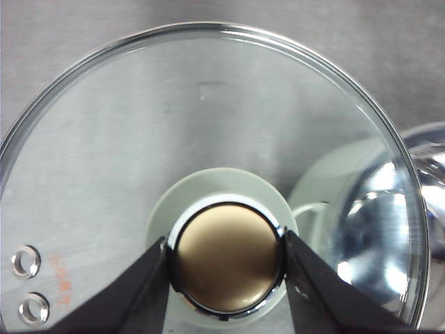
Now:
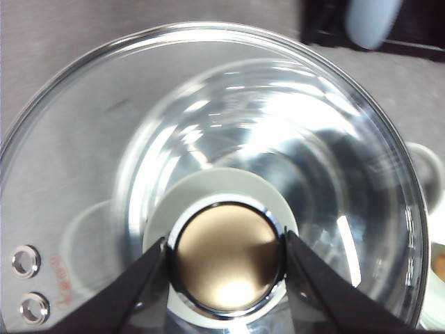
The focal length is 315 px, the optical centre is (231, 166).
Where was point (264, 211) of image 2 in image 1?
moved
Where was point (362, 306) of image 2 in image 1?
on the gripper
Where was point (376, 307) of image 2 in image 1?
on the gripper
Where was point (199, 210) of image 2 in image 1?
moved
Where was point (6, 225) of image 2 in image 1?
[168, 184]
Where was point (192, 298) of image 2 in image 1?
moved
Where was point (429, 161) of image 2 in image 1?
out of view
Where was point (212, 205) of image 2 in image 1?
moved
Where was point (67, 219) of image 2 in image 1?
hidden
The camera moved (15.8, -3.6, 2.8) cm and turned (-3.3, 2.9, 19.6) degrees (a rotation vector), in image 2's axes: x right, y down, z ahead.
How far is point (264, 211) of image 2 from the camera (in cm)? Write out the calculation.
Same point in image 1: it moved, so can't triangulate
Estimated depth: about 10.6 cm
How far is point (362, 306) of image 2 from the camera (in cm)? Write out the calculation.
Same point in image 1: it moves with the camera, so can't triangulate
Estimated depth: about 7.2 cm
